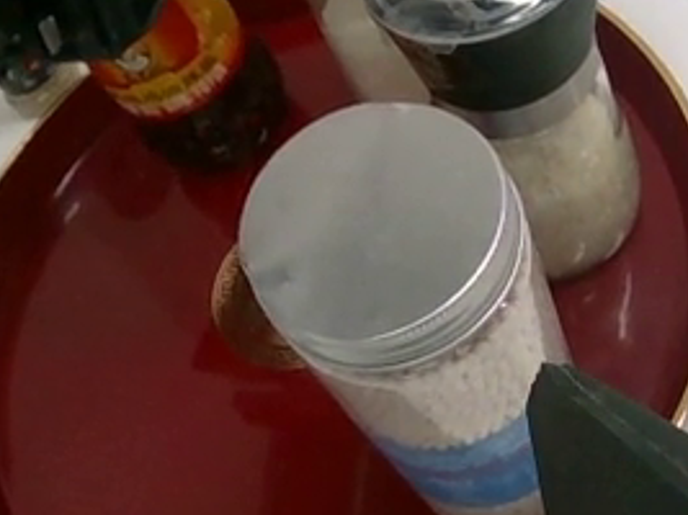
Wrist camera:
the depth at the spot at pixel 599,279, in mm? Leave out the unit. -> 348
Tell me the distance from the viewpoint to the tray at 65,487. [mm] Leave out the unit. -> 376
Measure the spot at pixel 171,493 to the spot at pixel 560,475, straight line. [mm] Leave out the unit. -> 249
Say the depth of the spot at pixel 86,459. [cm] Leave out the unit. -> 37.9
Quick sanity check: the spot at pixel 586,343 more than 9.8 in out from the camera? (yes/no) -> yes
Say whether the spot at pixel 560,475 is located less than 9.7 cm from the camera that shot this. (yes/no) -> no
